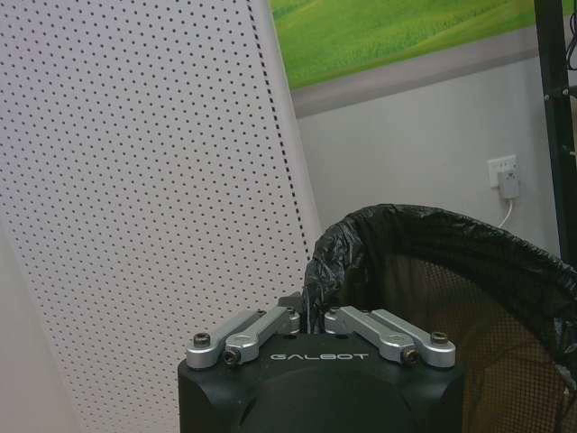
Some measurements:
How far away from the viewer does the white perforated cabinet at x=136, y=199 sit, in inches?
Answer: Looks like 23.4 in.
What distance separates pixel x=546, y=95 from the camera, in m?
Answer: Roughly 0.912 m.
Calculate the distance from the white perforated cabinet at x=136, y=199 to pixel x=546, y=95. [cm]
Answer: About 102.0 cm.
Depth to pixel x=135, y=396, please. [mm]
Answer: Its depth is about 666 mm.
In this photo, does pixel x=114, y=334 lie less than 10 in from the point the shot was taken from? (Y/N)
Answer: N.
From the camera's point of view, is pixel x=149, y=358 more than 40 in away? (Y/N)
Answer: N.
